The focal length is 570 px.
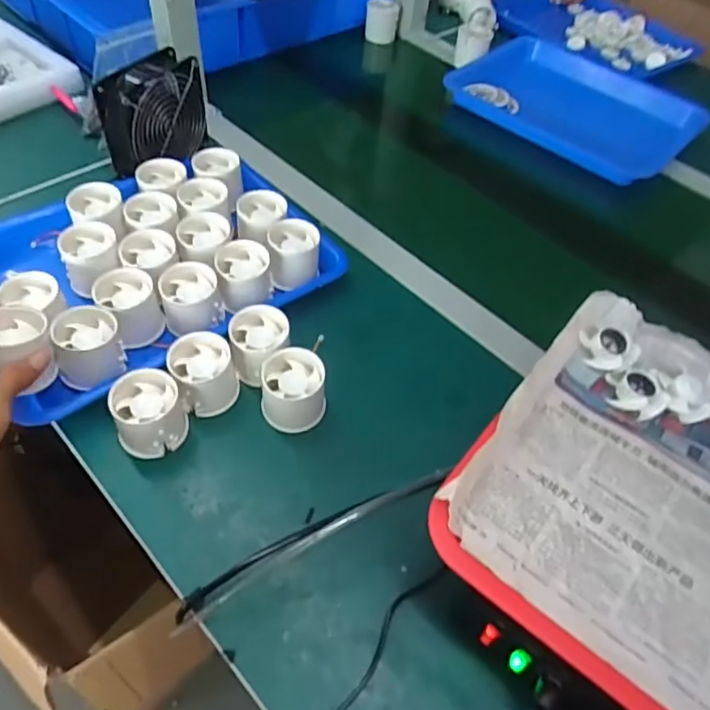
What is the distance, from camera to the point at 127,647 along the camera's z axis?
0.70 metres

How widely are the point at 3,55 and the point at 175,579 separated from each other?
0.79 meters

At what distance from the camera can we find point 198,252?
0.56m

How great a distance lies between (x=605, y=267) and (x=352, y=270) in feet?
1.17

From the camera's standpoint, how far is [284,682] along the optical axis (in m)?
0.38

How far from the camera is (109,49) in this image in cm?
64.1

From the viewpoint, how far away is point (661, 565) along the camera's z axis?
0.36 meters

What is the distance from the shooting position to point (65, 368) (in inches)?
19.20

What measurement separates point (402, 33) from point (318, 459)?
0.83m

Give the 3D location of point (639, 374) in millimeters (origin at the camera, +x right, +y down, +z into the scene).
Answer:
(218, 15, 439)

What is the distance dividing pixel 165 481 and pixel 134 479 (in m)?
0.02

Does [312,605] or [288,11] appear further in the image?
[288,11]

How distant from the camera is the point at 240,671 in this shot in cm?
38.3

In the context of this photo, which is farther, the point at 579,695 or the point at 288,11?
the point at 288,11

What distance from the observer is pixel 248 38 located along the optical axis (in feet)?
2.82

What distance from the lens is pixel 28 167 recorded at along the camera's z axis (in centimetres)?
69.6

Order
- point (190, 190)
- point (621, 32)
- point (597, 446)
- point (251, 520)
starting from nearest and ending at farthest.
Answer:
point (597, 446)
point (251, 520)
point (190, 190)
point (621, 32)

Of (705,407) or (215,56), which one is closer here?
(705,407)

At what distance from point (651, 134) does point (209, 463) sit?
2.551 feet

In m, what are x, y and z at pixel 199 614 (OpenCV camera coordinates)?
(-0.109, 0.182, 0.402)

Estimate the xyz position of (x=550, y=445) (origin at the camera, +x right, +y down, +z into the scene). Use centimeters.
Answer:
(13.9, 6.4, 40.7)

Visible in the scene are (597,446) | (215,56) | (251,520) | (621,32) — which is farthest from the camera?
(621,32)

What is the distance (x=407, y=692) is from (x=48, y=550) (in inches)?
35.29
